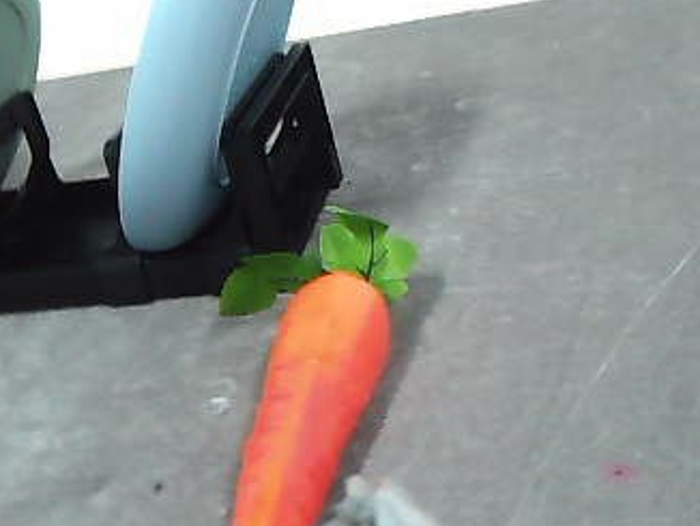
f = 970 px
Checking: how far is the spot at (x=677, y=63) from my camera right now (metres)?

0.574 metres

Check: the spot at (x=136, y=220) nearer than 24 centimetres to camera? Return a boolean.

False

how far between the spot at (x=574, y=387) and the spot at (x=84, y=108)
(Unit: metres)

0.522 metres

